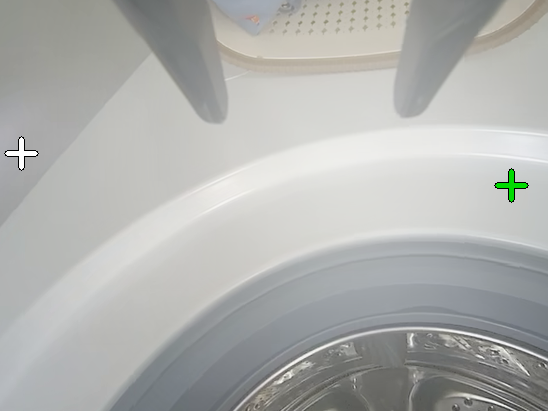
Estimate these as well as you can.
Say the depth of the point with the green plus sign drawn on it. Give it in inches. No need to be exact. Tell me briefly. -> Roughly 9 inches from the viewpoint.
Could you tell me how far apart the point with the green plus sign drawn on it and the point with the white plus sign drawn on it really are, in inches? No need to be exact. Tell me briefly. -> I'd say 29 inches.
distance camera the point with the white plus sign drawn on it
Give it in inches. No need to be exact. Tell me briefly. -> Estimated at 28 inches.
